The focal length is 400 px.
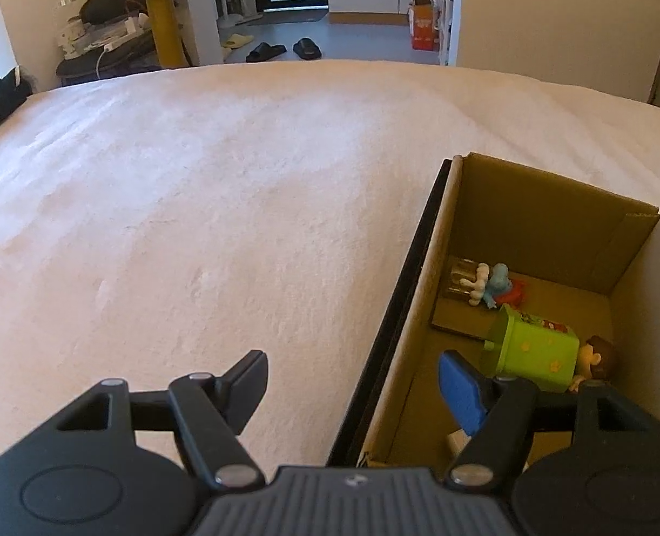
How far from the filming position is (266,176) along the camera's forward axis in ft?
1.302

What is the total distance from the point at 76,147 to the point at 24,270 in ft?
0.869

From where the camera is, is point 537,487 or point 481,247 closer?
point 537,487

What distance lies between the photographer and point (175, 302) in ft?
0.963

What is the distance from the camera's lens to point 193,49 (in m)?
1.436

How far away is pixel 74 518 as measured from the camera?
4.3 cm

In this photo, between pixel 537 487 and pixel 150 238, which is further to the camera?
pixel 150 238

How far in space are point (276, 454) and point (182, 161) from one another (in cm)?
35.2

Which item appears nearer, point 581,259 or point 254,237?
point 581,259

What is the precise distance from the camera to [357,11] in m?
2.205

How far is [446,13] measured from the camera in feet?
4.629

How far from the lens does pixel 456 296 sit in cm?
25.8

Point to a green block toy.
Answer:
(532, 348)

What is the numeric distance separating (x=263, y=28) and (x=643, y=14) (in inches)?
87.81

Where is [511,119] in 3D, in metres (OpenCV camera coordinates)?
(0.235, -0.194, 0.462)

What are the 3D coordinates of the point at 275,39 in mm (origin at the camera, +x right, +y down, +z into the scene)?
(-341, -1360, 2113)

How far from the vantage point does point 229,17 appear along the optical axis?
8.191ft

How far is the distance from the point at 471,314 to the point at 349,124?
30.2 centimetres

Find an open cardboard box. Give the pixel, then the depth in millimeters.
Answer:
(553, 225), 234 millimeters
